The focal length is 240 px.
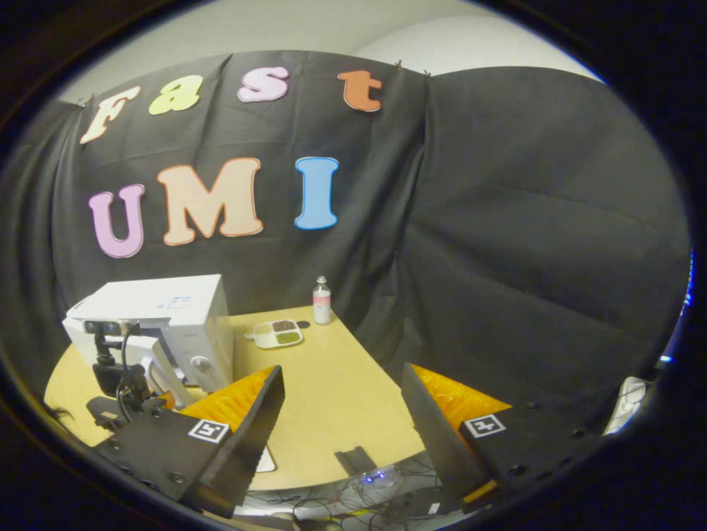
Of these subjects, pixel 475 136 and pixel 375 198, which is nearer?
pixel 475 136

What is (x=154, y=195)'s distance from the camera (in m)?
0.558

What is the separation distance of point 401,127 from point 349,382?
3.467 ft

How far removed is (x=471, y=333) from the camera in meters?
0.716

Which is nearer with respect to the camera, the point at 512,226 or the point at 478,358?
the point at 512,226

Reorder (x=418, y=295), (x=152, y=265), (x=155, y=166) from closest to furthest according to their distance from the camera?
(x=155, y=166)
(x=152, y=265)
(x=418, y=295)

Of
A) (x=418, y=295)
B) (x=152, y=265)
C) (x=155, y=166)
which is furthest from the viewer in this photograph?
(x=418, y=295)

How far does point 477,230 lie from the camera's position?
680 millimetres

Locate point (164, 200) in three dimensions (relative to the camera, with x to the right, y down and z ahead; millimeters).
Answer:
(-645, -263, 582)

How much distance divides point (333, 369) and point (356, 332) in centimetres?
54.7

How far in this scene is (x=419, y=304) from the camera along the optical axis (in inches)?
38.34

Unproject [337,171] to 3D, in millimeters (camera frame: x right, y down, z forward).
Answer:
(-55, -397, 809)

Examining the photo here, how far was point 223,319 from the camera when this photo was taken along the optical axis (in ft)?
1.838

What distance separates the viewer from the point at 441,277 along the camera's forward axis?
0.833m

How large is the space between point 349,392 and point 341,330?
0.999 feet

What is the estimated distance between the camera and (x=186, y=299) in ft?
1.446

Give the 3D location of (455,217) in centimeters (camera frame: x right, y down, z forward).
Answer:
(36.3, -19.1, 76.2)

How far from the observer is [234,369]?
53.9 centimetres

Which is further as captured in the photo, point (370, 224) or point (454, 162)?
point (370, 224)

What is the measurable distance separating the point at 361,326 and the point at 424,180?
0.815 meters

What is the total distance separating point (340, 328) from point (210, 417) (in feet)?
2.456

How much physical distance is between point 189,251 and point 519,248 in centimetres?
106.8

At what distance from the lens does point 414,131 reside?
82.4 cm
